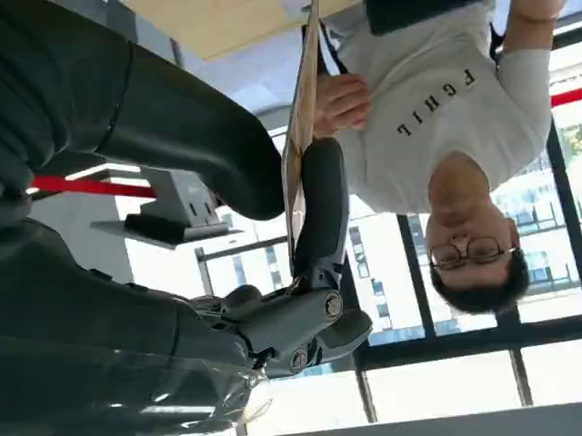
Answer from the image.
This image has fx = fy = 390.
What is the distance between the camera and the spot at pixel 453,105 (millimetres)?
754
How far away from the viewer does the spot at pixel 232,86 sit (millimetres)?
2870
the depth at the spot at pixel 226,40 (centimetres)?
64.5
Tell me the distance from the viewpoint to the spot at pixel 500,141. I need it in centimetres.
74.8
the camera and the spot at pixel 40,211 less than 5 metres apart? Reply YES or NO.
YES
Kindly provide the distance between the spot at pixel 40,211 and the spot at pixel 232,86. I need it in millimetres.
1679
